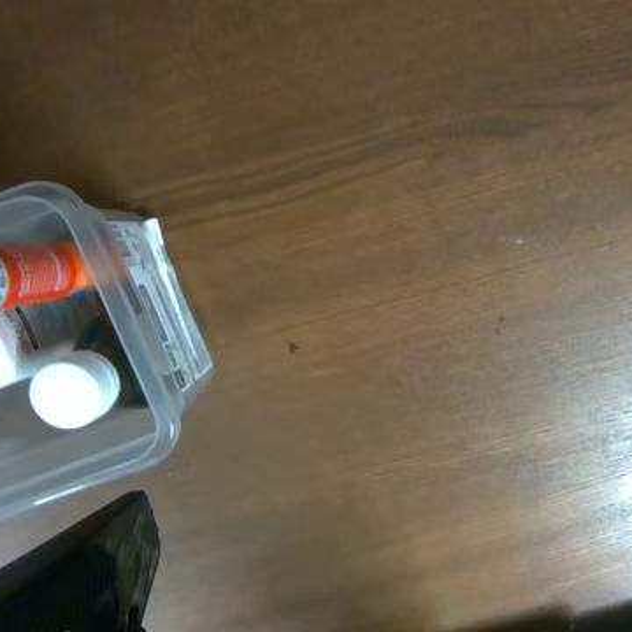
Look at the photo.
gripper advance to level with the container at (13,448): 22.1 centimetres
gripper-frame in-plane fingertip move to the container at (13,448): Left by 24.3 centimetres, down by 15.9 centimetres
